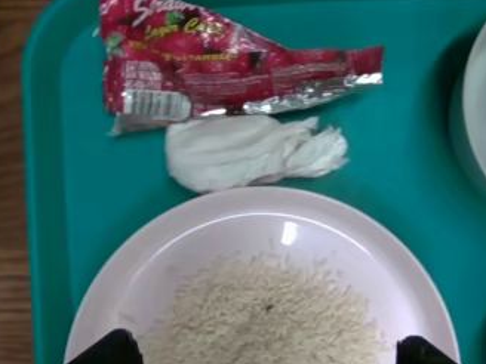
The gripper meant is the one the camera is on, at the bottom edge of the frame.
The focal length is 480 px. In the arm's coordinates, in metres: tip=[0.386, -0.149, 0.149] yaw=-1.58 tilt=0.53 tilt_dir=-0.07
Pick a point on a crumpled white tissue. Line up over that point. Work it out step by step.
Crumpled white tissue: at (254, 153)
Where the gripper would land: (255, 275)
Error right in the picture ≈ -0.002 m
Error up in the picture ≈ 0.058 m
Picture right, in the arm's axes = (cos(yaw), sin(yaw)) = (cos(-1.58), sin(-1.58)) = (-0.009, -1.000)
Picture up, in the arm's axes = (-sin(yaw), cos(yaw)) = (1.000, -0.009)
Move = error right × picture right + error up × picture up = -0.002 × (-0.009, -1.000) + 0.058 × (1.000, -0.009) = (0.058, 0.001) m
Target = tip + move = (0.386, -0.149) + (0.058, 0.001) = (0.444, -0.148) m
Length of the move = √(0.058² + 0.001²) = 0.058 m
Already lined up (within 0.02 m)? 0.058 ≥ 0.02, so no
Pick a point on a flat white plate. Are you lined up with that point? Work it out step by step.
Flat white plate: at (263, 219)
Where the gripper would land: (255, 275)
Error right in the picture ≈ 0.003 m
Error up in the picture ≈ 0.027 m
Picture right, in the arm's axes = (cos(yaw), sin(yaw)) = (cos(-1.58), sin(-1.58)) = (-0.009, -1.000)
Picture up, in the arm's axes = (-sin(yaw), cos(yaw)) = (1.000, -0.009)
Move = error right × picture right + error up × picture up = 0.003 × (-0.009, -1.000) + 0.027 × (1.000, -0.009) = (0.027, -0.003) m
Target = tip + move = (0.386, -0.149) + (0.027, -0.003) = (0.413, -0.152) m
Length of the move = √(0.027² + (-0.003)²) = 0.027 m
Lined up (within 0.02 m)? 0.027 ≥ 0.02, so no
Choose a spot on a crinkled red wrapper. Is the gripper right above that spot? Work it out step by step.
Crinkled red wrapper: at (224, 67)
Where the gripper would land: (255, 275)
Error right in the picture ≈ -0.016 m
Error up in the picture ≈ 0.096 m
Picture right, in the arm's axes = (cos(yaw), sin(yaw)) = (cos(-1.58), sin(-1.58)) = (-0.009, -1.000)
Picture up, in the arm's axes = (-sin(yaw), cos(yaw)) = (1.000, -0.009)
Move = error right × picture right + error up × picture up = -0.016 × (-0.009, -1.000) + 0.096 × (1.000, -0.009) = (0.096, 0.015) m
Target = tip + move = (0.386, -0.149) + (0.096, 0.015) = (0.482, -0.134) m
Length of the move = √(0.096² + 0.015²) = 0.097 m
Lined up (within 0.02 m)? 0.097 ≥ 0.02, so no
